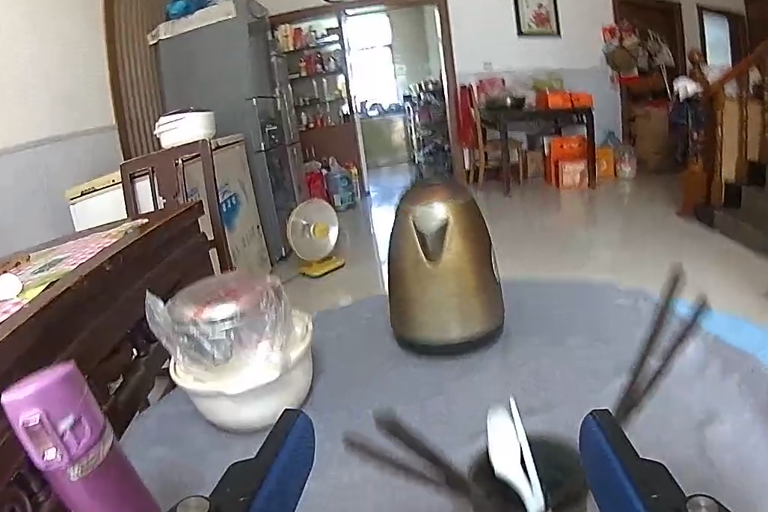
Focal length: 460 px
**If the gripper picked up the white bowl near 250,409, would it bring it closer to the camera or farther from the camera to place it at the purple flask near 84,446?**
closer

**Which direction, right or left, would a robot push the kettle near 446,291 to get it to the white bowl near 250,409?**
left

**As seen in the frame, should the white bowl near 250,409 be carried up or down to reach the kettle near 446,291?**
up

**In the robot's view, is the kettle near 446,291 narrower than 2 inches? True or false?**
false

**For reaching the kettle near 446,291, does the purple flask near 84,446 go up or down in the picture?**
up

**In the wrist camera image, does the purple flask near 84,446 need to be moved right or left to be at the kettle near 446,291?**
right

**Is the purple flask near 84,446 a place that the kettle near 446,291 reaches by moving closer to the camera or farther from the camera?**
closer

